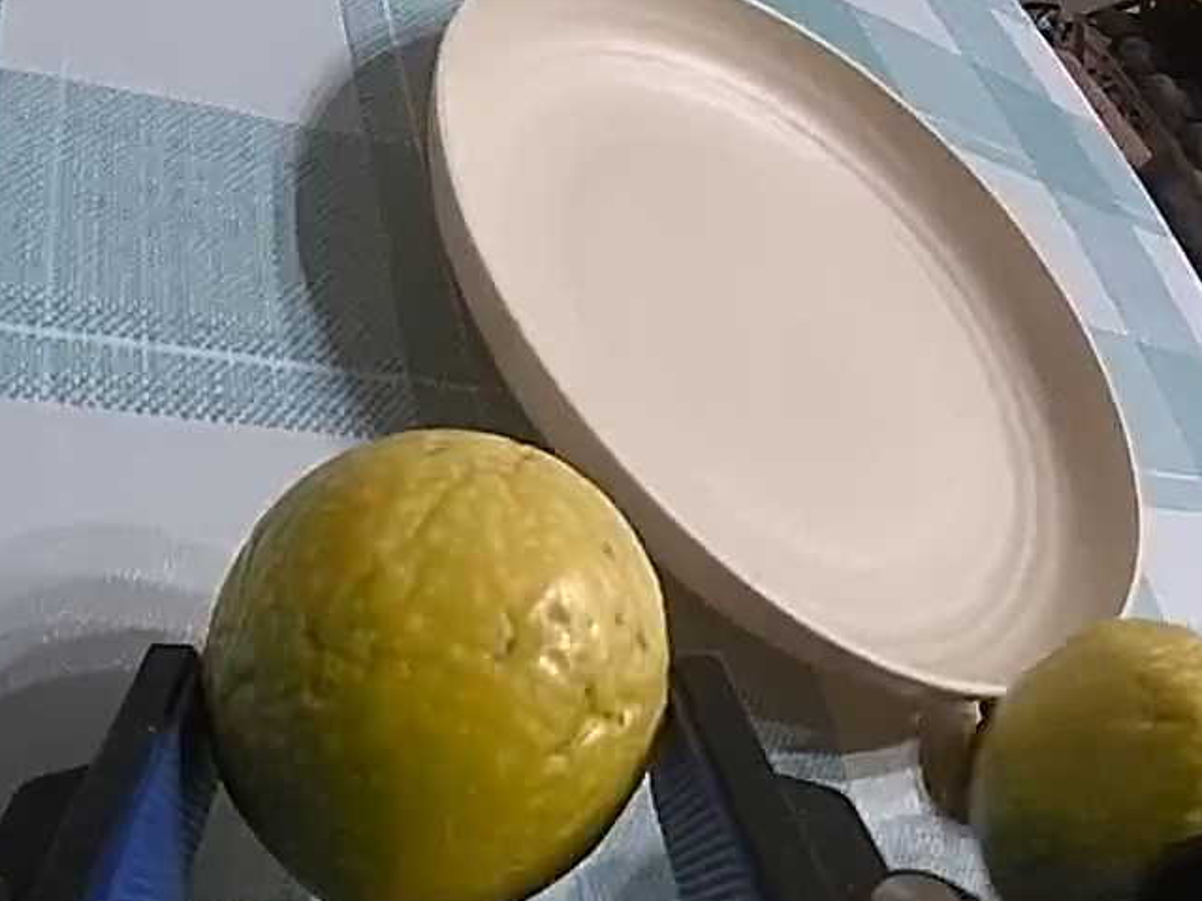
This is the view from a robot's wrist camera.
The cream plate — depth? Round it.
Approx. 25 cm.
Tell me how wide the yellow-green fruit at column 439, row 629 is. Round it.
Approx. 5 cm.
What's the 3D distance the yellow-green fruit at column 439, row 629 to the cream plate at column 742, row 290? Round it.
Approx. 17 cm.
